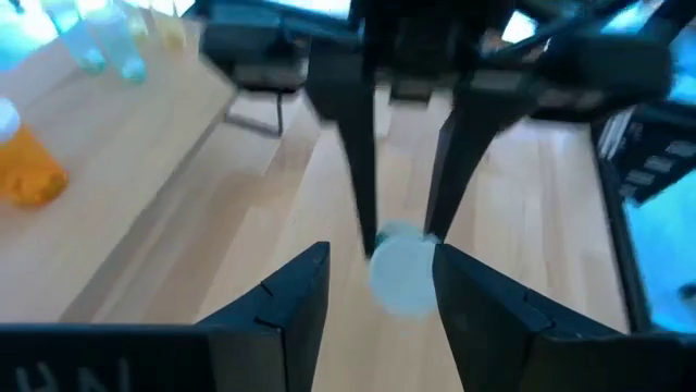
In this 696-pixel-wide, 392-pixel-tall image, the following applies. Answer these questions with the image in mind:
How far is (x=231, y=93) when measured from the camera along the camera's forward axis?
1.129 ft

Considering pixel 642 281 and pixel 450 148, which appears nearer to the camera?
pixel 450 148

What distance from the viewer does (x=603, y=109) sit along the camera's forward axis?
15.4cm

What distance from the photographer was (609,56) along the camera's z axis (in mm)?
134

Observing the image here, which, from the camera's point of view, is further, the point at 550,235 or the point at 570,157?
the point at 570,157

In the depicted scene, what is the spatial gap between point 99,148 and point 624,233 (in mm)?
618

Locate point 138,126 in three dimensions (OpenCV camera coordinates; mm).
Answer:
(-187, -64, 307)

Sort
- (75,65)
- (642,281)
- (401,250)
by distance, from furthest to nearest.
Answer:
(642,281) > (75,65) > (401,250)

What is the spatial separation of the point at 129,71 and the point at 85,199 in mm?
137

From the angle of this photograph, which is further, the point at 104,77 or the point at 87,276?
the point at 104,77

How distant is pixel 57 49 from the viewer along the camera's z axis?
33.0cm

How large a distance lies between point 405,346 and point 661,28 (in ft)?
1.939

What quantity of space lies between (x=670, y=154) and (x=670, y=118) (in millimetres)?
83

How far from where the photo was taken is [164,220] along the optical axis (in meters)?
0.419

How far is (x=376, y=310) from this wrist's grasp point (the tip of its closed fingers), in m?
0.295

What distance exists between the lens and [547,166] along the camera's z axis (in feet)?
1.746

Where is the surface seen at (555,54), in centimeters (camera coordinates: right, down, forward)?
(8.3, -5.9, 14.1)

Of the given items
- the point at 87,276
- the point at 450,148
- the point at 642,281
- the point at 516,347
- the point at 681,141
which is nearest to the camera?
the point at 516,347

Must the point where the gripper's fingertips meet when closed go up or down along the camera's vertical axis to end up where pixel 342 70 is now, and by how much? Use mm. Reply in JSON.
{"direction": "up", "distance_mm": 74}

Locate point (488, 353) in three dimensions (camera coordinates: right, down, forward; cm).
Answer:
(2.9, 3.2, 7.2)

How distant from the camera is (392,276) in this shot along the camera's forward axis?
0.128 m

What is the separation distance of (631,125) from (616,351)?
78.8 centimetres

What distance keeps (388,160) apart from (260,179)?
180mm

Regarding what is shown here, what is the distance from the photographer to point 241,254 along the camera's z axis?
1.330ft

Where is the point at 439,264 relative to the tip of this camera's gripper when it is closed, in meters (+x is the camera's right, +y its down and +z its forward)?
(0.015, -0.001, -0.010)

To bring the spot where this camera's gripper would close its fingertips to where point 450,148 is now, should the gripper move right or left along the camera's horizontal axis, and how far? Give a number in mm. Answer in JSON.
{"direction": "right", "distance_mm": 34}

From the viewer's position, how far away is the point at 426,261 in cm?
12.8
